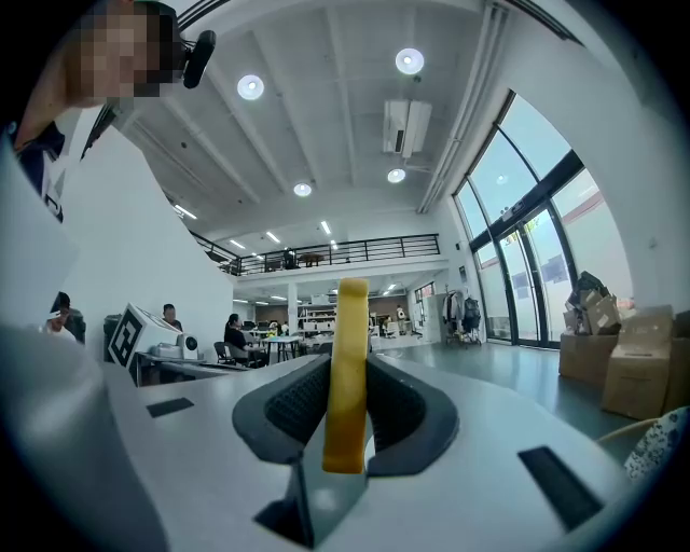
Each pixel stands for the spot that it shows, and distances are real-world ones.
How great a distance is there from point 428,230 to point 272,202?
6.270 m

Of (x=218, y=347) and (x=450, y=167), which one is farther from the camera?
(x=450, y=167)

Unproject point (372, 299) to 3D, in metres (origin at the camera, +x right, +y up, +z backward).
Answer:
(1.272, -1.232, -7.967)

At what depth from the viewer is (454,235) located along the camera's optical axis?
14.149 feet

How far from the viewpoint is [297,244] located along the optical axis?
829.9 cm

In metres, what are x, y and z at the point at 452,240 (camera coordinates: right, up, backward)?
(3.256, 1.037, -4.469)

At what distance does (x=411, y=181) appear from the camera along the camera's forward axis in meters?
5.346

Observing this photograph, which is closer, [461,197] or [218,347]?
[218,347]

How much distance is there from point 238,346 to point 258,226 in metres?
5.307

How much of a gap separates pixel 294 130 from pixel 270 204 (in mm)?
3243

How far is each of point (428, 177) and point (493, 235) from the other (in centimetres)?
333.4

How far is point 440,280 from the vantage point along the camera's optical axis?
5567 millimetres

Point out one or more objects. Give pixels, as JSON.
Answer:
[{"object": "bread", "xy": [348, 377]}]

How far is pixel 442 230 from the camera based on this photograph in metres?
4.983

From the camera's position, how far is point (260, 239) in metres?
7.724

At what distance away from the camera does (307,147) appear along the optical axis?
4.119m

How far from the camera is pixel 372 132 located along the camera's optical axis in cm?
371.1

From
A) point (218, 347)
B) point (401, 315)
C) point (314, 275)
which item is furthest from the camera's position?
point (401, 315)
